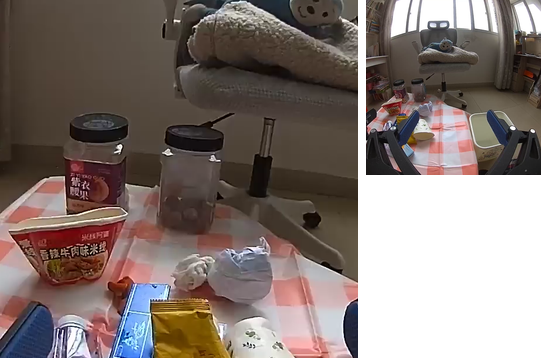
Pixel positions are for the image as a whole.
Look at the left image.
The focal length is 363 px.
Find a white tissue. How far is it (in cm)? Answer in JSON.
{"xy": [191, 272], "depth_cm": 45.1}
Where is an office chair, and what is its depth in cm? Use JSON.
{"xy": [284, 92], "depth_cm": 61.9}
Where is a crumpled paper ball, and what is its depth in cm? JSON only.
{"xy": [241, 273], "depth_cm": 42.1}
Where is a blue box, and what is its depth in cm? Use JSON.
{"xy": [138, 333], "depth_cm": 31.4}
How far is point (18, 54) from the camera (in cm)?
127.0
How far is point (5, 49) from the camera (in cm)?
118.4
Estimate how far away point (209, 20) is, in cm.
61.2
